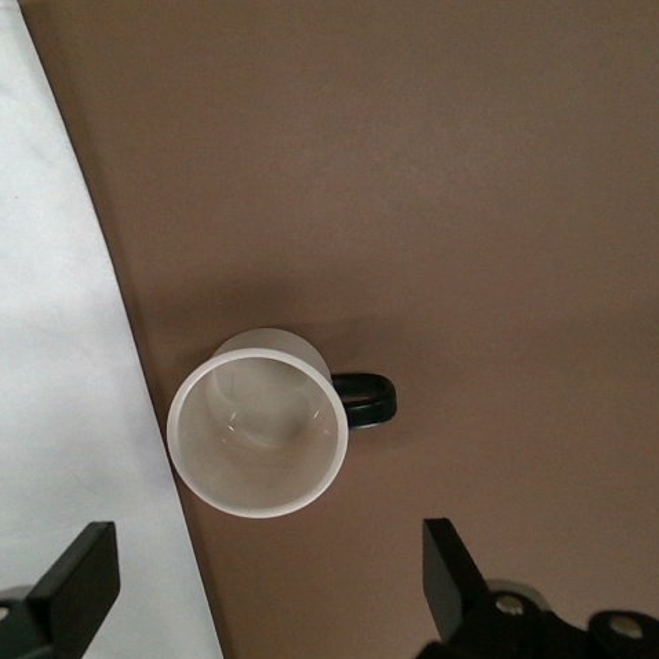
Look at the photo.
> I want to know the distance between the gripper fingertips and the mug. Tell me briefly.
Approximately 209mm.
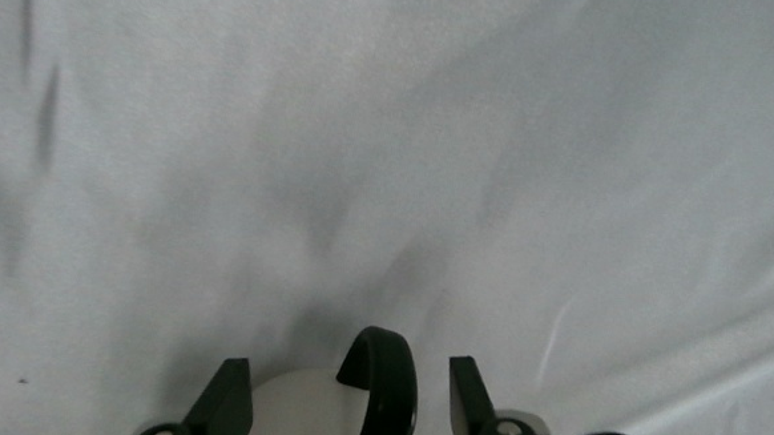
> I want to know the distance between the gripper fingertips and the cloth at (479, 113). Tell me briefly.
Approximately 108mm.
